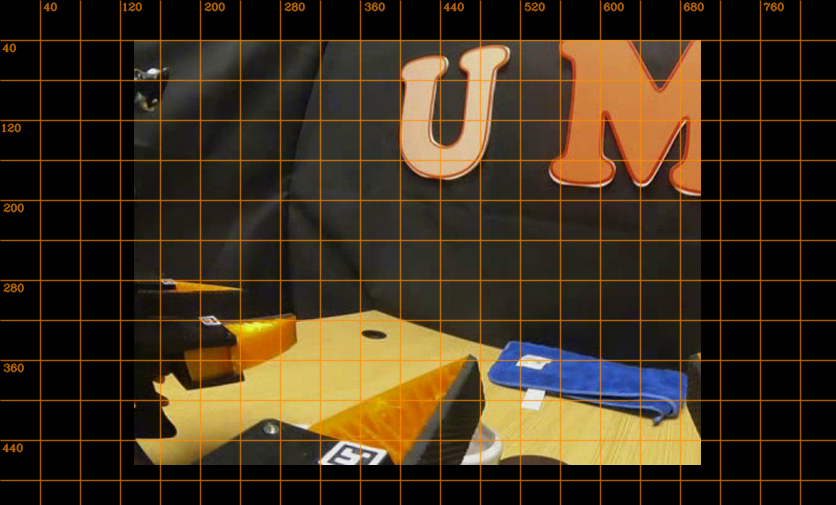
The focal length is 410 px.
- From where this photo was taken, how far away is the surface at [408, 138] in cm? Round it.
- Estimated at 87 centimeters.
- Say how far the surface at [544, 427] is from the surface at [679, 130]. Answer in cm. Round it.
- 54 centimeters
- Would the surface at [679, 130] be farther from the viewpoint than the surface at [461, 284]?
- no
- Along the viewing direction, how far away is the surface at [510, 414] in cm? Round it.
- The depth is 52 centimeters.
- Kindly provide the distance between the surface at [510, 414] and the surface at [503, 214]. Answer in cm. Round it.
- It comes to 40 centimeters.
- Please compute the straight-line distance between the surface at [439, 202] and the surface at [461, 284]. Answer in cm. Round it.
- I get 20 centimeters.
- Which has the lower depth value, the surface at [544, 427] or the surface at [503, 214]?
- The surface at [544, 427] is in front.
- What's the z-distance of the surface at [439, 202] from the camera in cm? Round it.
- 83 centimeters.
